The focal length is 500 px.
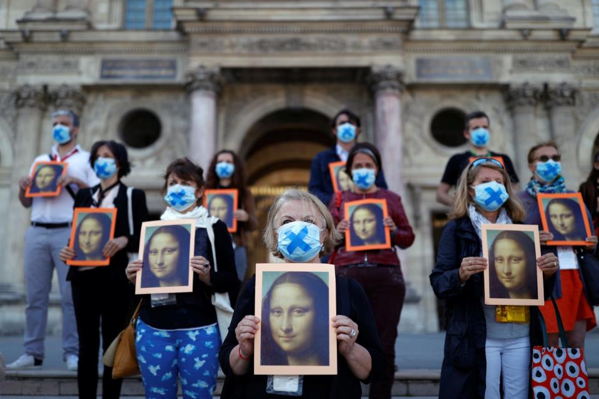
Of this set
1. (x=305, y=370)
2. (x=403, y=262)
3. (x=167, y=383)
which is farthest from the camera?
(x=403, y=262)

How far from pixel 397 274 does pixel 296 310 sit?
2.43 m

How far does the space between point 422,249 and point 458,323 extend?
1145 cm

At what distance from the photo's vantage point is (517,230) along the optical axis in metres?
3.23

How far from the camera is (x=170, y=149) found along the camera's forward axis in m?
15.1

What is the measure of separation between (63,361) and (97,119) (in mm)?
10157

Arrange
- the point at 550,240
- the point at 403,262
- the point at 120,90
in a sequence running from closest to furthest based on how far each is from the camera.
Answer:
1. the point at 550,240
2. the point at 403,262
3. the point at 120,90

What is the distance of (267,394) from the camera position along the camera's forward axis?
2.33m

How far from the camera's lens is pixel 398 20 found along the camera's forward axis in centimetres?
1391

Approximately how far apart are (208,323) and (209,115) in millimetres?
11108

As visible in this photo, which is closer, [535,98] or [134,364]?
[134,364]

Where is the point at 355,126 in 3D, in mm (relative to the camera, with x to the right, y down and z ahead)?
(652, -849, 5895)

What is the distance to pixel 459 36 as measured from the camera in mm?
14633

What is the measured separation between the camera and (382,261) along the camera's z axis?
4.53m

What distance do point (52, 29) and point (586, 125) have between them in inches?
631

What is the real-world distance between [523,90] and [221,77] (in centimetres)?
861

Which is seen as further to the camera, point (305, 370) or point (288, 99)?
point (288, 99)

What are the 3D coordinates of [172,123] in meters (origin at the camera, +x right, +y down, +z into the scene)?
(-3.82, -2.28, 15.17)

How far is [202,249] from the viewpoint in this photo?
3.69 m

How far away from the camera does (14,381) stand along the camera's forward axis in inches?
209

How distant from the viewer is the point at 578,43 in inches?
575

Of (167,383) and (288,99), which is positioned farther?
(288,99)

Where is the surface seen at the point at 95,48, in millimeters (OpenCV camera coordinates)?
(-6000, -4457, 14867)
